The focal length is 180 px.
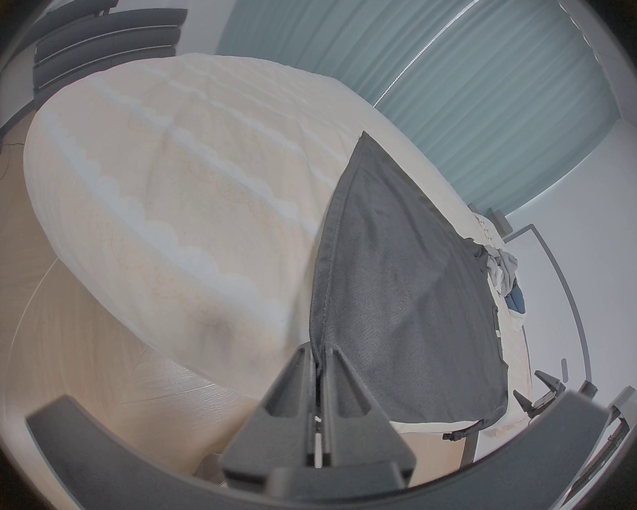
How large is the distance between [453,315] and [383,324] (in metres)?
0.153

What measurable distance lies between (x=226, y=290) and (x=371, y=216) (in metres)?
0.161

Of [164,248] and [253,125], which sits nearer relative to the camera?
[164,248]

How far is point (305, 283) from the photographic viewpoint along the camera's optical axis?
124 mm

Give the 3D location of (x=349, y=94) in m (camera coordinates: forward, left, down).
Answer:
(0.715, -0.157, -0.800)

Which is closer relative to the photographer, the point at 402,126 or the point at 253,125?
the point at 253,125

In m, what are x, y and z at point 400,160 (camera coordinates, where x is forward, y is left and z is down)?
(0.454, -0.235, -0.269)

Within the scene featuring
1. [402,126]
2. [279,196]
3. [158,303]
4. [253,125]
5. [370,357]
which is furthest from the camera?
[402,126]

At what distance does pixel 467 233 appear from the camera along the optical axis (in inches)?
23.02

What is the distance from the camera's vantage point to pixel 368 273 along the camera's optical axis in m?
0.155

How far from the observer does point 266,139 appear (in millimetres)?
170

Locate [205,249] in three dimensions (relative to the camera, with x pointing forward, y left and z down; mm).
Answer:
(98, 68, -3)

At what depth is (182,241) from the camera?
92mm

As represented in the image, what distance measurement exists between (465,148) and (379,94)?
2.803ft

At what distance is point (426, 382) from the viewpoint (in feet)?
0.455

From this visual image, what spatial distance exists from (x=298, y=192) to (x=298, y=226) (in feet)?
0.123

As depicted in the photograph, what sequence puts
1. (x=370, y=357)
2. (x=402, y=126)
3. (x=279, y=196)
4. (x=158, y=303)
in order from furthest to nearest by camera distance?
(x=402, y=126) → (x=279, y=196) → (x=370, y=357) → (x=158, y=303)

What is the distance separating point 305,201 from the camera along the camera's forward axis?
0.524 ft

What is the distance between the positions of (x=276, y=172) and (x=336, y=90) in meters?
0.759

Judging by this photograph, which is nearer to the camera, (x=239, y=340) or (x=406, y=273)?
(x=239, y=340)

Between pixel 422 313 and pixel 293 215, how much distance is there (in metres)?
0.165

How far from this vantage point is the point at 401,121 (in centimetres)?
118.2

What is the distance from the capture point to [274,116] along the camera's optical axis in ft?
0.666
